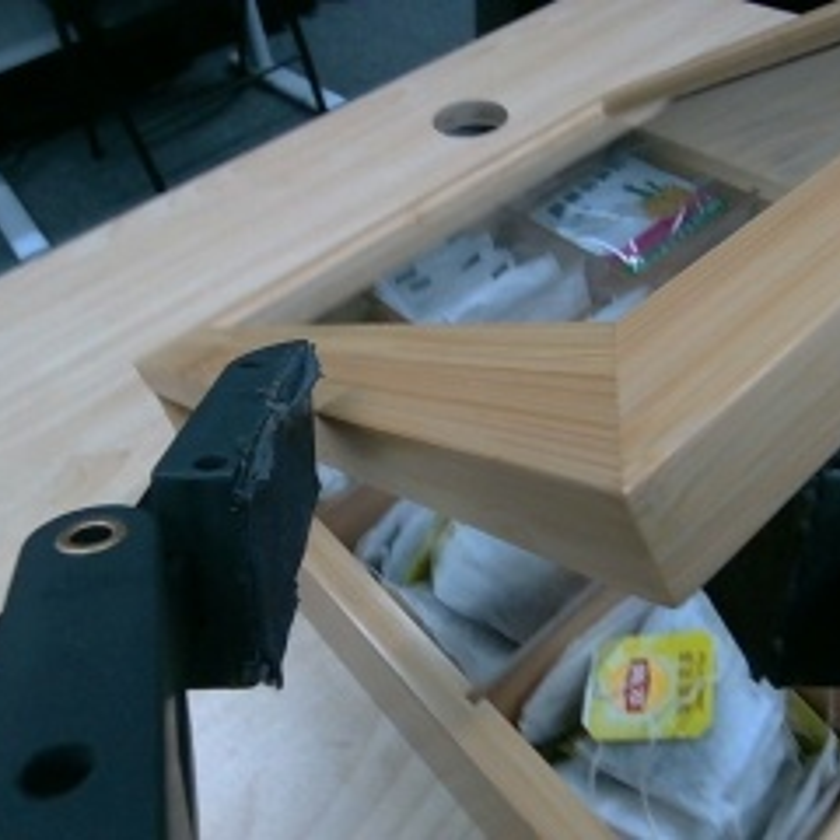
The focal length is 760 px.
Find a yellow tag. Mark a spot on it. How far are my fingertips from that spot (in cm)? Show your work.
Where the fingertips would meet: pixel (505, 434), depth ≈ 11.2 cm
Yellow tag: pixel (652, 687), depth ≈ 18.1 cm
Ahead = object depth - fingertip depth = 18.1 - 11.2 = 6.9 cm
Right of the fingertips ≈ 4.2 cm
Down from the fingertips ≈ 6.2 cm
Straight-line distance = √(ahead² + right² + down²) = √(6.9² + 4.2² + 6.2²) = 10.2 cm
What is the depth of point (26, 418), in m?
0.359
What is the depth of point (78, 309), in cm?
40.9
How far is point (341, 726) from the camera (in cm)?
24.8
